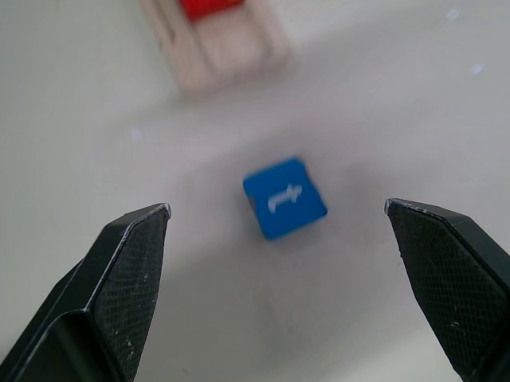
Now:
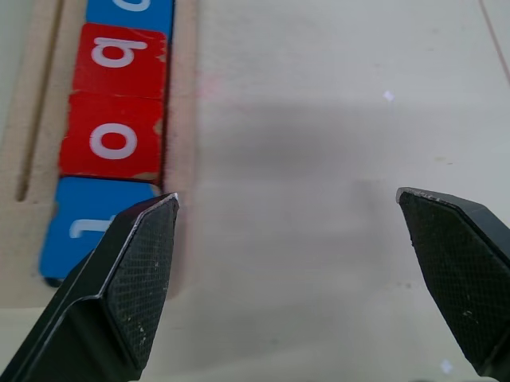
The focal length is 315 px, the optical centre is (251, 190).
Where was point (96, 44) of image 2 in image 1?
out of view
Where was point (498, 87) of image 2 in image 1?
out of view
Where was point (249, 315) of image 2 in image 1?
[320, 80]
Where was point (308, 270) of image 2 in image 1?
[350, 43]
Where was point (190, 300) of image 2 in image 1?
[281, 80]
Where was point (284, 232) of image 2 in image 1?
[327, 25]
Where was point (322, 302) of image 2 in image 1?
[365, 59]
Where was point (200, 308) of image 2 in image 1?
[288, 83]
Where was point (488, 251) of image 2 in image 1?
on the gripper
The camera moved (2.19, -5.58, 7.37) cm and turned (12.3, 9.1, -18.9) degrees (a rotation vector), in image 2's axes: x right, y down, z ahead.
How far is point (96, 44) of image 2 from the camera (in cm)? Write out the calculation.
Match in image 1: out of view, so can't triangulate
Estimated depth ≈ 11.5 cm
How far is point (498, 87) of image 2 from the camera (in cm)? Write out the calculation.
Match in image 1: out of view, so can't triangulate
Estimated depth ≈ 18.3 cm
